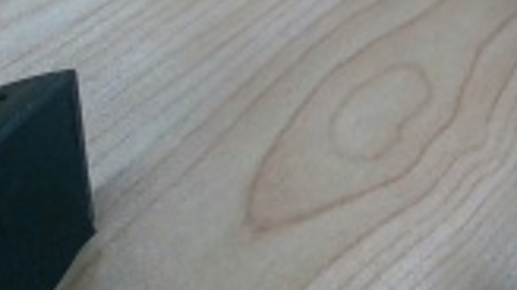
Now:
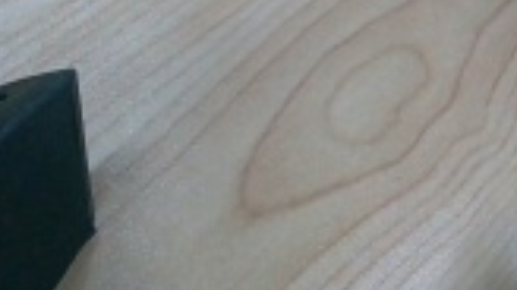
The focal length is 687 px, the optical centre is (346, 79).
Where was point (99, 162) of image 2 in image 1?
[110, 176]
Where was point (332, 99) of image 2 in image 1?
[336, 116]
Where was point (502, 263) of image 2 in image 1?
[503, 277]
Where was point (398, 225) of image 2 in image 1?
[401, 239]
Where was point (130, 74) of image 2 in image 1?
[140, 91]
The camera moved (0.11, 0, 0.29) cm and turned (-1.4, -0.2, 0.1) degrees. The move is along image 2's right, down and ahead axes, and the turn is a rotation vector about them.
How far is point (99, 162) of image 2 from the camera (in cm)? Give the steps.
In image 1: (110, 176)
Lens distortion: small
Without the rotation = (110, 176) rotated by (1.4, 0.2, -0.1) degrees = (114, 159)
Shift in x = 114 − 99 = 15 px
Pixels from centre = 114 − 346 = -232 px
Depth = (focal length × move right − pixels from centre × move ahead) / shift = (687 × 0.11 − (-232) × 0.29) / 15 = (75.57 − (-67.28)) / 15 = 142.85 / 15 = 9.5 cm
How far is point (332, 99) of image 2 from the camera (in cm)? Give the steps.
In image 1: (336, 116)
Lens distortion: small
Without the rotation = (336, 116) rotated by (1.4, 0.2, -0.1) degrees = (338, 99)
Shift in x = 338 − 332 = 6 px, too small to triangulate
Depth ≈ 11.7 cm
